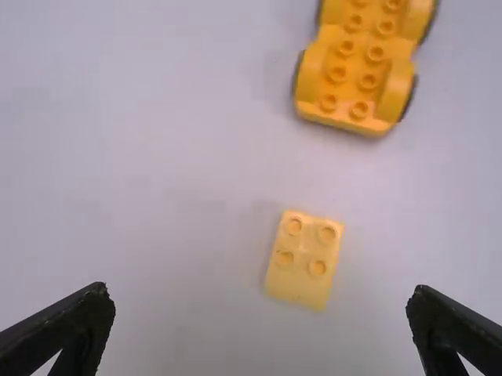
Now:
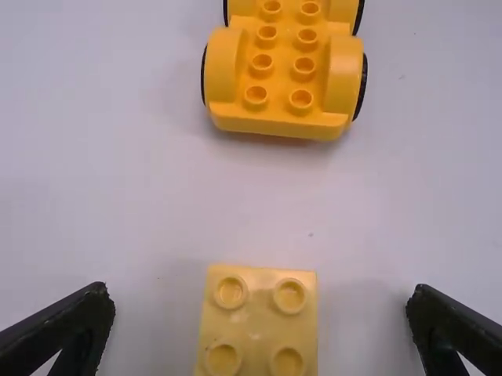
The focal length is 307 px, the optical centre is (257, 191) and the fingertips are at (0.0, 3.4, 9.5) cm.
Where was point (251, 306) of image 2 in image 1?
[304, 235]
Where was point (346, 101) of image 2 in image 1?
[392, 112]
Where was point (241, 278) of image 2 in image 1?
[301, 220]
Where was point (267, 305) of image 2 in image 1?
[313, 236]
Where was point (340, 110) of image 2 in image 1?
[387, 119]
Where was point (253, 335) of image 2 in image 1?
[303, 250]
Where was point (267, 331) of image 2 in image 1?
[311, 250]
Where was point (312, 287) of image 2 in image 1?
[341, 232]
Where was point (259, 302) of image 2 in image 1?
[309, 234]
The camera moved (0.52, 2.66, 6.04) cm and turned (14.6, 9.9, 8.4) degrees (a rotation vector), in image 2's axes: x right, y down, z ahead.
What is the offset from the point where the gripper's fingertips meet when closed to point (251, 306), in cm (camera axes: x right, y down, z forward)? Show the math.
Match in image 1: (304, 235)
Lens distortion: small, but the point shifts too little to triangulate reliably
Estimated depth ≈ 8.4 cm
Right of the camera = (x - centre x) × depth / focal length = (251 - 257) × 8.4 / 307 = -0.2 cm
Down from the camera = (y - centre y) × depth / focal length = (306 - 191) × 8.4 / 307 = 3.1 cm
From the fingertips = (right, down, depth) - fingertips = (-0.2, 3.1, 8.4) - (0.0, 3.4, 9.5) = (-0.2, -0.3, -1.1) cm
Between the fingers? yes
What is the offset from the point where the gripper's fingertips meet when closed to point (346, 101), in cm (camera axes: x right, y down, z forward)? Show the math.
Match in image 1: (392, 112)
Lens distortion: small
Without the rotation = (392, 112) rotated by (-14.6, -9.9, -8.4) degrees = (323, 181)
Parallax in y = 181 - 101 = 80 px
Pixels from centre = 181 - 191 = -10 px
Depth = (focal length × move down - pixels from centre × move ahead) / parallax = (307 × 2.66 - (-10) × 6.04) / 80 = (816.62 - (-60.4)) / 80 = 877.02 / 80 = 11.0 cm
Right of the camera = (x - centre x) × depth / focal length = (346 - 257) × 11.0 / 307 = 3.2 cm
Down from the camera = (y - centre y) × depth / focal length = (101 - 191) × 11.0 / 307 = -3.2 cm
From the fingertips = (right, down, depth) - fingertips = (3.2, -3.2, 11.0) - (0.0, 3.4, 9.5) = (3.2, -6.6, 1.5) cm
Between the fingers? no
